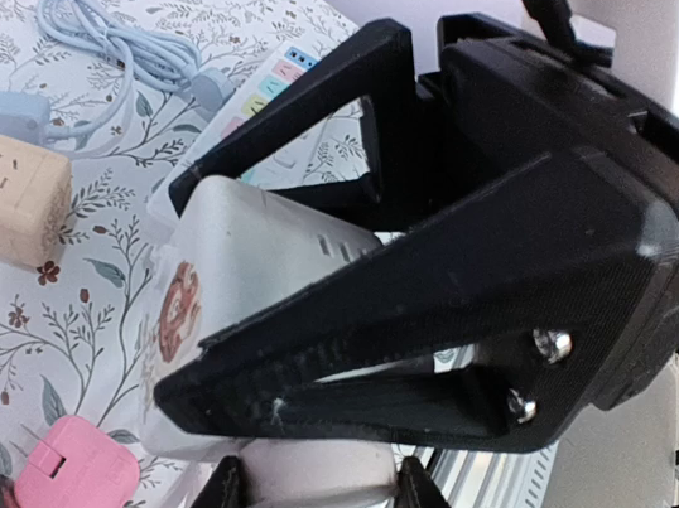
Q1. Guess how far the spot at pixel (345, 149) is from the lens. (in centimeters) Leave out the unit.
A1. 42.7

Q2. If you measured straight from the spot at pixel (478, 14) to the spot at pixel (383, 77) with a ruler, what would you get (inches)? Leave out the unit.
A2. 1.6

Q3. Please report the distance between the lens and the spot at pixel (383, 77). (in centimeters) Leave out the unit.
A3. 10.4

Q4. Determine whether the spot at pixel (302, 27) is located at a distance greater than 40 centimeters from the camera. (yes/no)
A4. Yes.

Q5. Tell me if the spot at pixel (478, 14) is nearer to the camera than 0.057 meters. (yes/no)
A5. No.

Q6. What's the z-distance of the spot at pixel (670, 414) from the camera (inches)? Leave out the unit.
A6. 23.0

